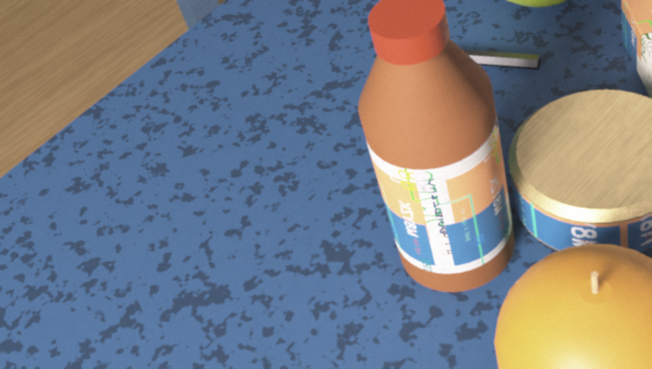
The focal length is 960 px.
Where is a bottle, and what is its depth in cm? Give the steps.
Location: (436, 149)
Opposite edges: (370, 153), (498, 133)
Size in the image = sqrt((498 - 370)^2 + (153 - 133)^2) = 130 px
Actual size: about 5.4 cm
Distance from the camera = focal length * actual size / size in the image = 960 * 5.4 / 130 = 39.9 cm
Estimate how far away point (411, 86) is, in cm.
37.4
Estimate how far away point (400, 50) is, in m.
0.36
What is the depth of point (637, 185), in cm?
42.6
